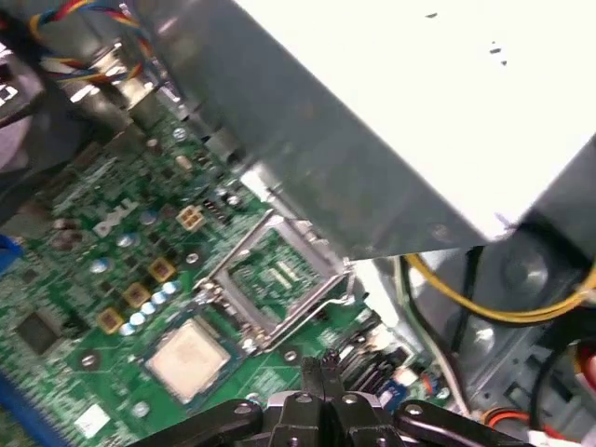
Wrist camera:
Q1. camera to the cpu at (189, 356) distance pls
No need to be exact. Tell me briefly.
A1. 0.19 m from the camera.

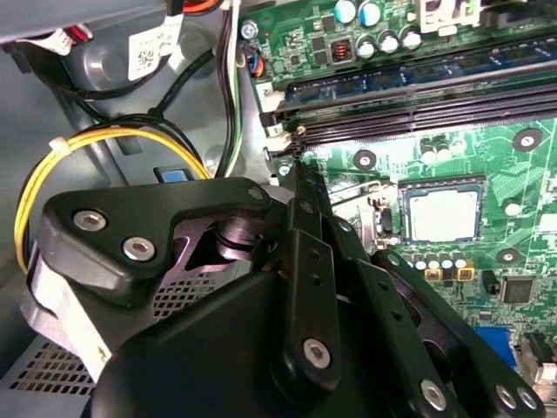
Q2. camera to pixel (220, 330) distance pls
No need to be exact. Tell me briefly.
A2. 0.07 m from the camera.

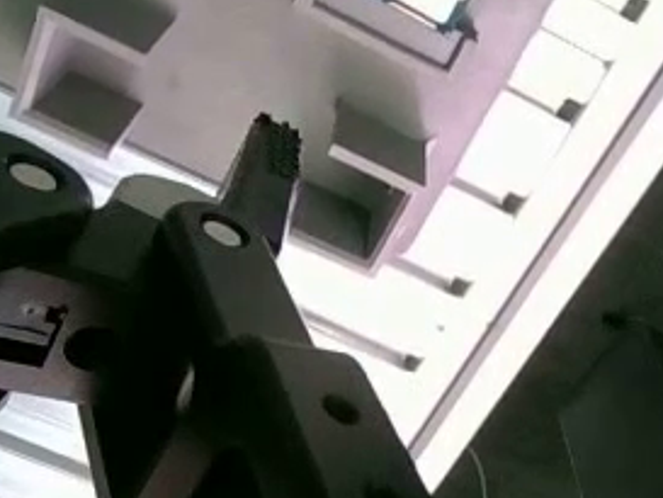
Q3. camera to pixel (280, 317) distance pls
No need to be exact. Tell me briefly.
A3. 0.10 m from the camera.

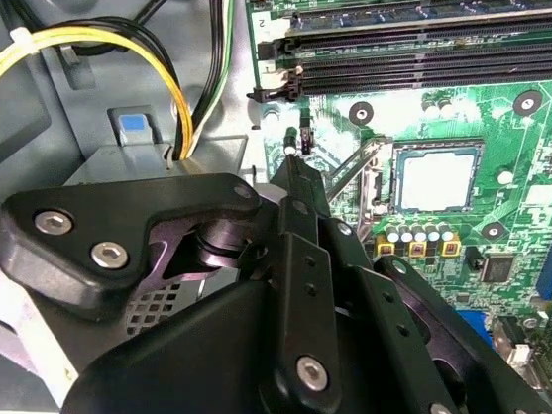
Q4. camera to the glossy green circuit board at (507, 121) distance pls
No need to be exact. Tell me briefly.
A4. 0.19 m from the camera.

